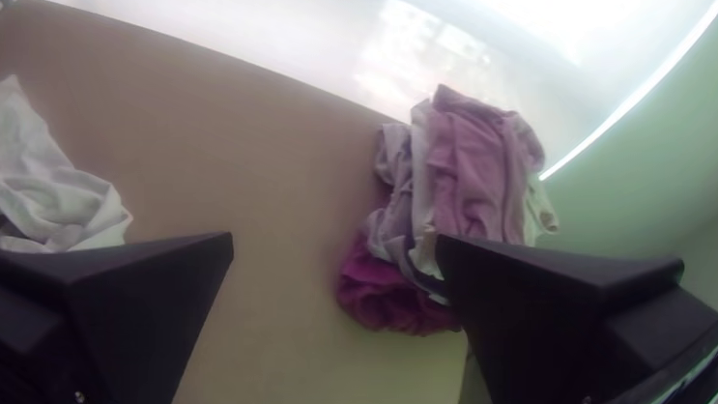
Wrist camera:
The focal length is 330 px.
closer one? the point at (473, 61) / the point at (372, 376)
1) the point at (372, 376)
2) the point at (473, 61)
1
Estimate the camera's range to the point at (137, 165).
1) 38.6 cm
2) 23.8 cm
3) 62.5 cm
1
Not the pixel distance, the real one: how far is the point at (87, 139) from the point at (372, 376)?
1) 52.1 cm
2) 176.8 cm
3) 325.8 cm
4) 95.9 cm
1
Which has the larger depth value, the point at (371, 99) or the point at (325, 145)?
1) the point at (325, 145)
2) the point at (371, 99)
2
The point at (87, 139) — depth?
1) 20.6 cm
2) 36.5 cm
2
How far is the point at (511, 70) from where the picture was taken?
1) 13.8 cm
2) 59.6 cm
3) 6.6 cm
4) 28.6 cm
2
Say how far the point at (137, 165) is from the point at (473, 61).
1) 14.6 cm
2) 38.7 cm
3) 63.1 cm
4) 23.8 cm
3
